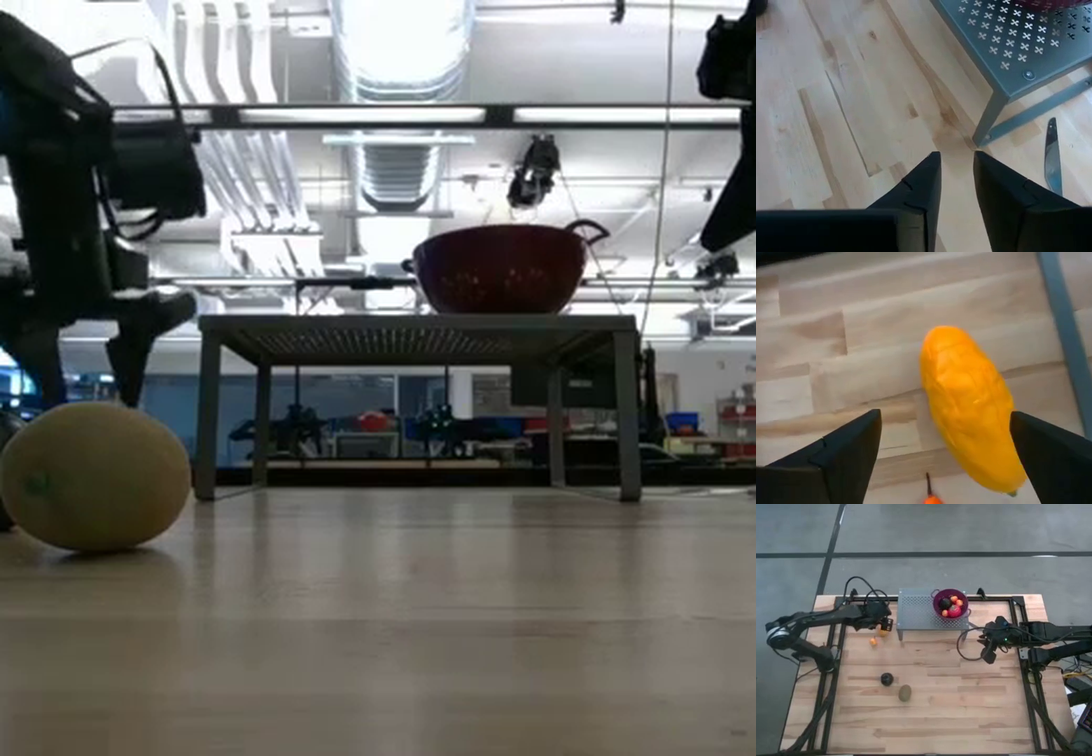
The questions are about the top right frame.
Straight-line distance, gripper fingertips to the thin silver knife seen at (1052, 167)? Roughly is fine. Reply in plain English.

Distance is 21 cm.

